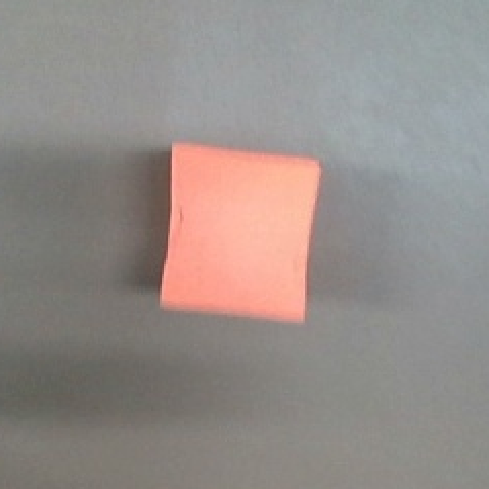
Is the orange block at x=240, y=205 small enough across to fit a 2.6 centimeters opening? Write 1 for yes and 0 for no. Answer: 0
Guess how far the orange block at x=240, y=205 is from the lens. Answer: ~32.2 centimeters
